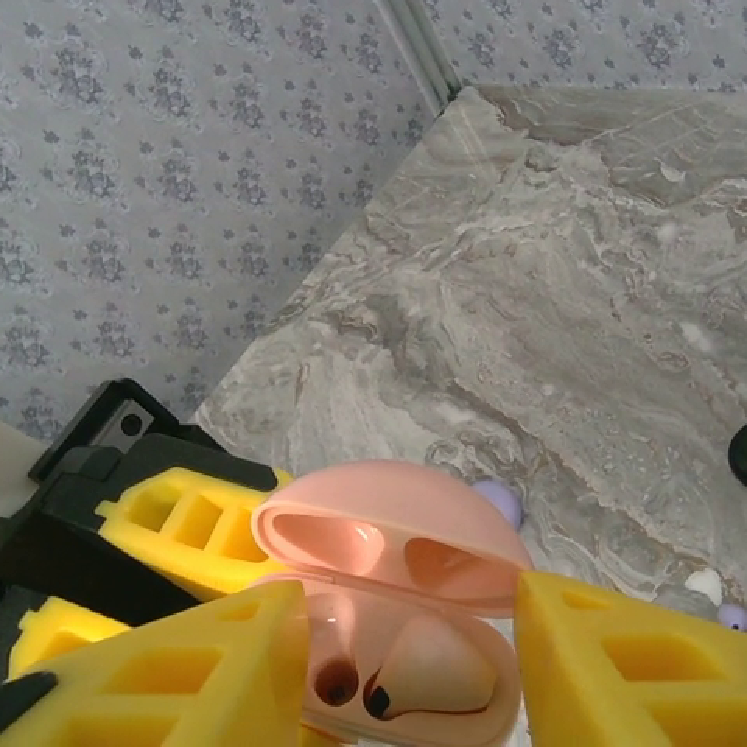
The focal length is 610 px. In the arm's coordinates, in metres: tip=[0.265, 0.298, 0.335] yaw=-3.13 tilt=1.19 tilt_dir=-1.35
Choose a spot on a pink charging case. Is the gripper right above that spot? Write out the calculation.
Pink charging case: pixel (399, 553)
Spot straight below the gripper: (419, 609)
Offset right in the image ~ -0.001 m
Offset up in the image ~ 0.007 m
Image right, in the arm's axes = (cos(yaw), sin(yaw)) = (cos(-3.13), sin(-3.13)) = (-1.000, -0.012)
Image up, in the arm's axes = (-sin(yaw), cos(yaw)) = (0.012, -1.000)
Move = offset right * image right + offset up * image up = -0.001 * (-1.000, -0.012) + 0.007 * (0.012, -1.000) = (0.001, -0.007) m
New position = tip + move = (0.265, 0.298) + (0.001, -0.007) = (0.266, 0.291) m
Length of the move = sqrt(0.001**2 + (-0.007)**2) = 0.007 m
Lined up (within 0.02 m)? 0.007 < 0.02, so yes
